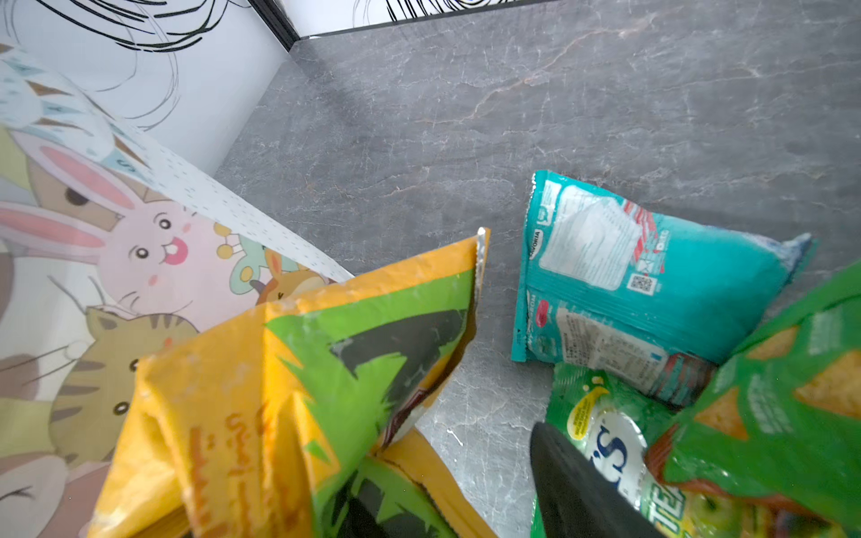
[request] Q: fingertip offset to the teal packet near (x=644, y=290) in gripper frame?
A: right by 13 cm; up by 0 cm; forward by 8 cm
B: left by 13 cm; up by 0 cm; forward by 8 cm
[reply] A
[request] How should I move — left/right, up/down — so the gripper aims at the bag near (x=763, y=443)?
A: left by 12 cm; down by 1 cm
B: right by 12 cm; down by 1 cm
[reply] B
[request] How far off is the bag near (x=763, y=443) from whoever took this picture?
A: 53 cm
B: 10 cm
C: 31 cm
D: 18 cm
[reply] B
